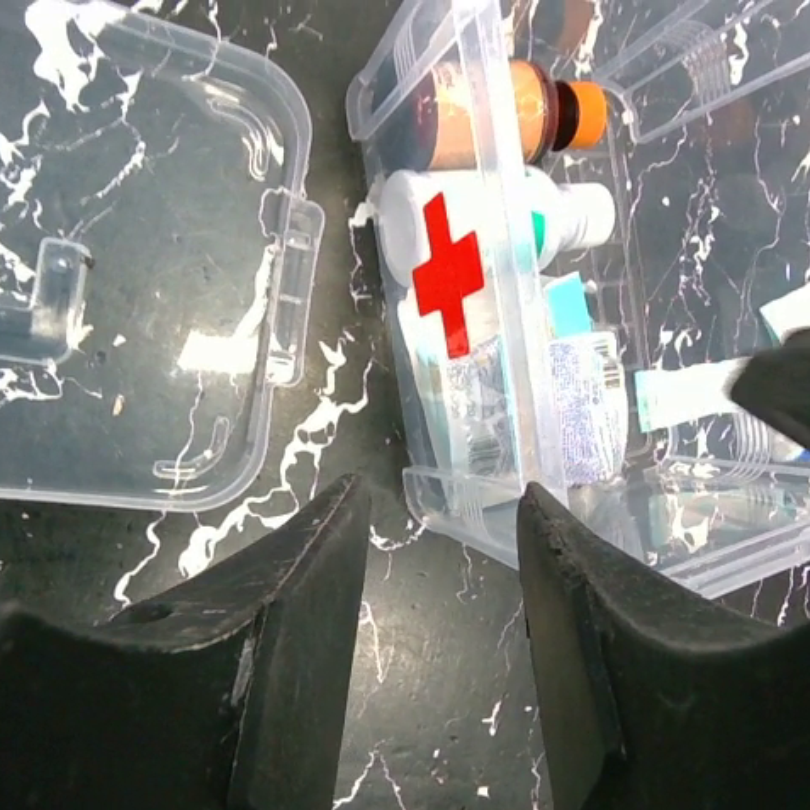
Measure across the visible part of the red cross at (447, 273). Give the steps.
True size ~ 5.6 cm
Endpoints: (435, 198), (461, 355)
Apparent size = sqrt((461 - 435)**2 + (355 - 198)**2) = 159 px
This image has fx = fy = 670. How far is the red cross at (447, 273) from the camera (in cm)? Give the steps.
Distance from the camera = focal length * true size / apparent size = 670 * 5.6 / 159 = 23.6 cm
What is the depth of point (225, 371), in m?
0.262
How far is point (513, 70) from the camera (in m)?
0.268
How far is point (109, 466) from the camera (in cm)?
24.5
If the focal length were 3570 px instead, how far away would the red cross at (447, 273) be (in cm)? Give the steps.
Distance from the camera = focal length * true size / apparent size = 3570 * 5.6 / 159 = 125.7 cm
